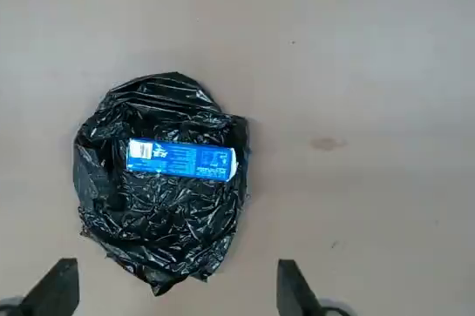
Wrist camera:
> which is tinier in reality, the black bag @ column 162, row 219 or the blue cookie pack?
the blue cookie pack
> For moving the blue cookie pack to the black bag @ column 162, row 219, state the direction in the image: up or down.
down
